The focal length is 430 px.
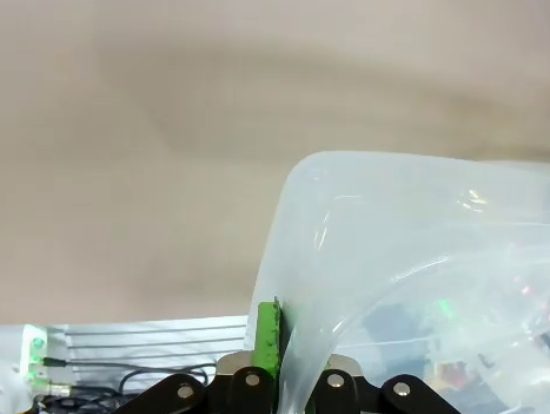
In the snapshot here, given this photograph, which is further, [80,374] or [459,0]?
[80,374]

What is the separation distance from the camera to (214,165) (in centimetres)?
33.0

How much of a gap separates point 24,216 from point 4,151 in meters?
0.06

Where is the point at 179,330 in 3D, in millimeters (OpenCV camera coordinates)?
(-145, 188, 621)

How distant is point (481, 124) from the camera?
38.4cm

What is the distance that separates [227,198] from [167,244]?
0.217ft

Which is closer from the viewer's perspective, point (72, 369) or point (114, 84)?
point (114, 84)

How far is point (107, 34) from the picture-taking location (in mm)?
254

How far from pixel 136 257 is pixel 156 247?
0.02 m

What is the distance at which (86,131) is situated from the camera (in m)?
0.28

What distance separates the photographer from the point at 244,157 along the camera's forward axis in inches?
13.11

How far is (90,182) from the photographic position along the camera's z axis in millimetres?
305

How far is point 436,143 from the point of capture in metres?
0.38

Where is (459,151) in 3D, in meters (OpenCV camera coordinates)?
(0.183, -0.056, 0.394)

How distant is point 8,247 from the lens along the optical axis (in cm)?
31.0

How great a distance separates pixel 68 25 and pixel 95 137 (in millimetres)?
84

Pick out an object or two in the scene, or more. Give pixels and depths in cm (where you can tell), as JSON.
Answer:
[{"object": "big clear tub", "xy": [451, 245]}, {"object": "table", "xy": [119, 116], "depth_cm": 28.6}]

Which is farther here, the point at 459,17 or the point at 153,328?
the point at 153,328
